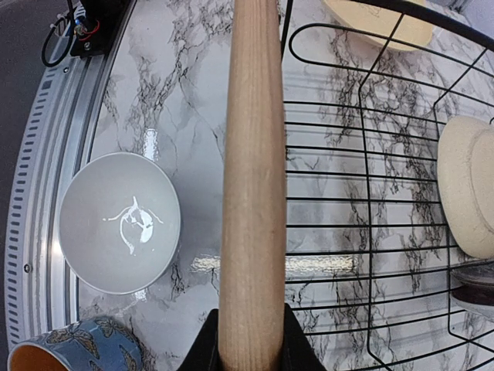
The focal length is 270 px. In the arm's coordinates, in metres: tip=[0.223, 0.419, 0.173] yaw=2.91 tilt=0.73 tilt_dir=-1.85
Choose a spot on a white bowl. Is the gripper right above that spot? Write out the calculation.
White bowl: at (119, 232)
Where the gripper would land: (246, 316)
Error right in the picture ≈ -0.120 m
Error up in the picture ≈ 0.045 m
Picture right, in the arm's axes = (cos(yaw), sin(yaw)) = (cos(2.91), sin(2.91)) = (-0.973, 0.230)
Picture up, in the arm's axes = (-sin(yaw), cos(yaw)) = (-0.230, -0.973)
Move = error right × picture right + error up × picture up = -0.120 × (-0.973, 0.230) + 0.045 × (-0.230, -0.973) = (0.106, -0.071) m
New position = tip + move = (0.223, 0.419) + (0.106, -0.071) = (0.329, 0.348) m
Length of the move = √(0.106² + (-0.071)²) = 0.128 m
Lined up (within 0.02 m)? 0.128 ≥ 0.02, so no
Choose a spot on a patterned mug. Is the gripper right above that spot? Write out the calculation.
Patterned mug: at (95, 344)
Where the gripper would land: (246, 316)
Error right in the picture ≈ -0.119 m
Error up in the picture ≈ -0.057 m
Picture right, in the arm's axes = (cos(yaw), sin(yaw)) = (cos(2.91), sin(2.91)) = (-0.973, 0.230)
Picture up, in the arm's axes = (-sin(yaw), cos(yaw)) = (-0.230, -0.973)
Move = error right × picture right + error up × picture up = -0.119 × (-0.973, 0.230) + (-0.057) × (-0.230, -0.973) = (0.129, 0.028) m
New position = tip + move = (0.223, 0.419) + (0.129, 0.028) = (0.352, 0.447) m
Length of the move = √(0.129² + 0.028²) = 0.132 m
Lined up (within 0.02 m)? 0.132 ≥ 0.02, so no
